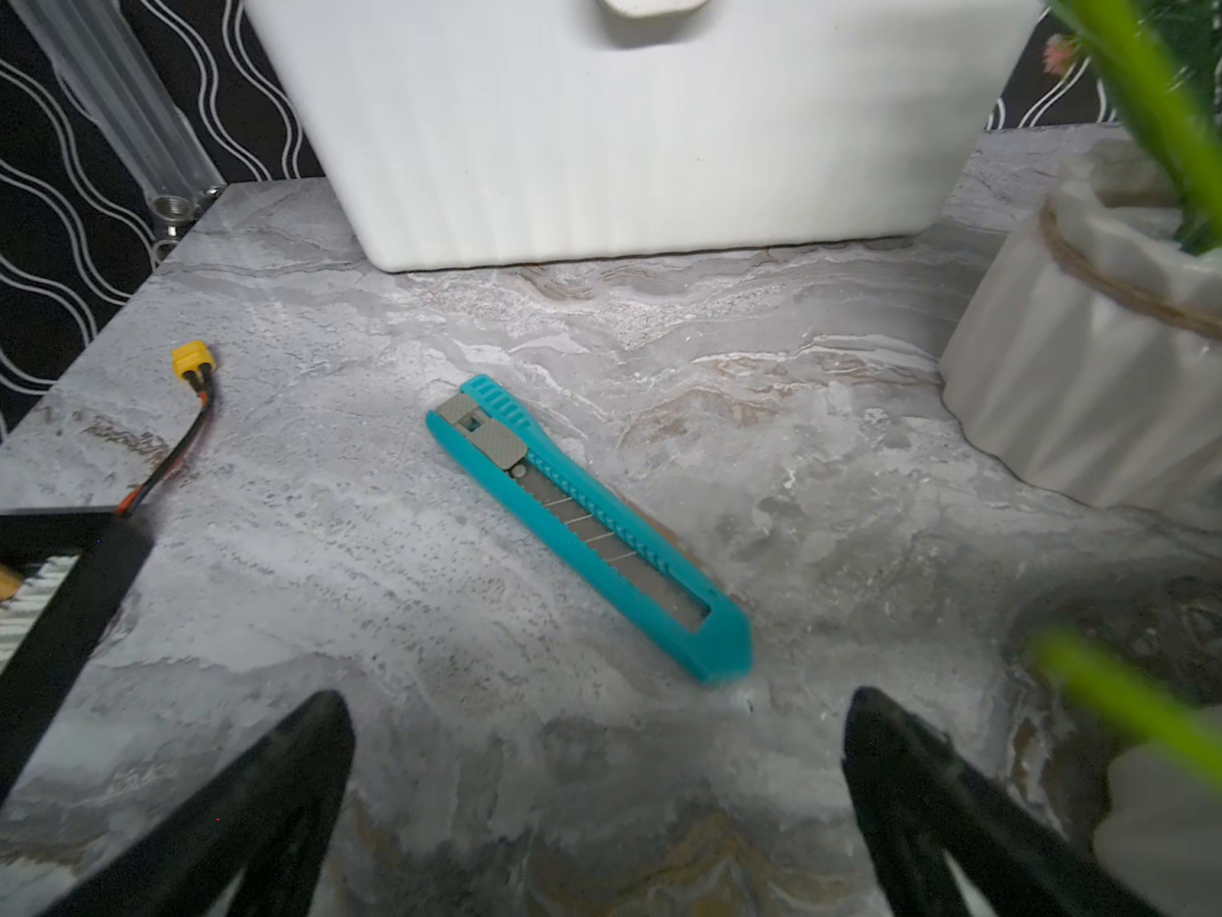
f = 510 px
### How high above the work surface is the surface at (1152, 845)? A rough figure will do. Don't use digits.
zero centimetres

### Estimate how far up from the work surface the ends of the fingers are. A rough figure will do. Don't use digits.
five centimetres

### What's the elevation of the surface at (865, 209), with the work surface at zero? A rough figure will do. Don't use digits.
two centimetres

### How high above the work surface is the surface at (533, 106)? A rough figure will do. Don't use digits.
eight centimetres

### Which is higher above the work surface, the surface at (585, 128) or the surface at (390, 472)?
the surface at (585, 128)

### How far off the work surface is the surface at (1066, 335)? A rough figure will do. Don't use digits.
five centimetres

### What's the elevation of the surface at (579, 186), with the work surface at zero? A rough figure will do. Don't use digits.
four centimetres

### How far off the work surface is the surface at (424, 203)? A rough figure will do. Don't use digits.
four centimetres

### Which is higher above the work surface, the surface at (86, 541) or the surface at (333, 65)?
the surface at (333, 65)

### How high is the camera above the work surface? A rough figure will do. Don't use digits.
sixteen centimetres

